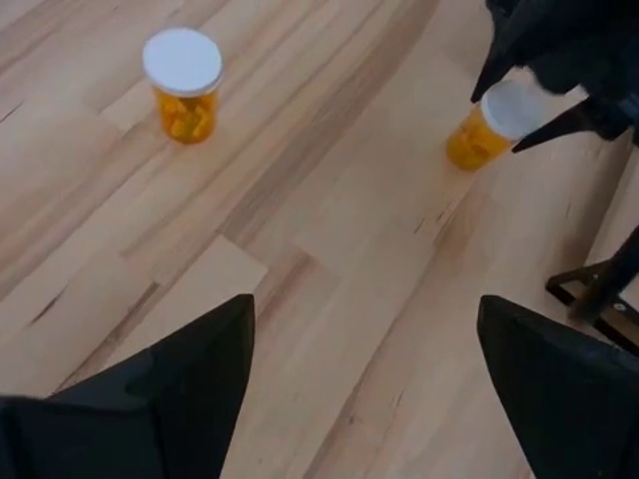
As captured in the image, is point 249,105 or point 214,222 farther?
point 249,105

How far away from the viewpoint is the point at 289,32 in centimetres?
37.0

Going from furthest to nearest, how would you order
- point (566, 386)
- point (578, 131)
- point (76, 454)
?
point (578, 131) → point (566, 386) → point (76, 454)

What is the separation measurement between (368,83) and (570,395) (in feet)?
1.12

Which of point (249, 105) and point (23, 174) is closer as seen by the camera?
point (23, 174)

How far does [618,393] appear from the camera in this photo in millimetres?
61

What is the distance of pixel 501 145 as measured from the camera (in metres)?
0.32

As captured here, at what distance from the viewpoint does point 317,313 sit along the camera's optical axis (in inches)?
11.76

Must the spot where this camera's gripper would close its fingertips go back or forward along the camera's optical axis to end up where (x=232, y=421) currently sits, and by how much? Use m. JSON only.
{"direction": "back", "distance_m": 0.019}

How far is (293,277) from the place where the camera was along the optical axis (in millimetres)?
303

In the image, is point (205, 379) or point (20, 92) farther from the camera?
point (20, 92)

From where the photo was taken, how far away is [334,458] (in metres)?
0.27

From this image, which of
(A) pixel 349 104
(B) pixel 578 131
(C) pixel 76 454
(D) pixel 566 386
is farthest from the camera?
(A) pixel 349 104

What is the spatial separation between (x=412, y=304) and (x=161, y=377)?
27.0cm

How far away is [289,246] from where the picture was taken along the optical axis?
12.18 inches

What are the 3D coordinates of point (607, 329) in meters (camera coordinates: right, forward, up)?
(0.237, 0.343, -0.074)

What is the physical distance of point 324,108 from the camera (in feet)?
1.16

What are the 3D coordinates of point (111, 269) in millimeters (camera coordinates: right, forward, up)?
(-133, 278, -19)

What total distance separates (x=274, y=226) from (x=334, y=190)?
0.06 meters

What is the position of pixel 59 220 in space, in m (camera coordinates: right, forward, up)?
(-0.167, 0.280, 0.012)

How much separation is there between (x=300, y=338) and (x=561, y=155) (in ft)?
0.99

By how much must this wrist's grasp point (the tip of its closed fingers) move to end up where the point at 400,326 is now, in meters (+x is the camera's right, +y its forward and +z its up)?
(0.044, 0.200, -0.043)

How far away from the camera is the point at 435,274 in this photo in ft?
1.08

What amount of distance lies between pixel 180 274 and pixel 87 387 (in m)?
0.23

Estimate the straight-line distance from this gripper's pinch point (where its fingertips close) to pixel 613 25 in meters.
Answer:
0.18

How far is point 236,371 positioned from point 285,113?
28.3cm

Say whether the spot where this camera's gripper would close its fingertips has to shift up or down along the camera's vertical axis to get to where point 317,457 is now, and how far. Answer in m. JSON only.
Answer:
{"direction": "down", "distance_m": 0.117}
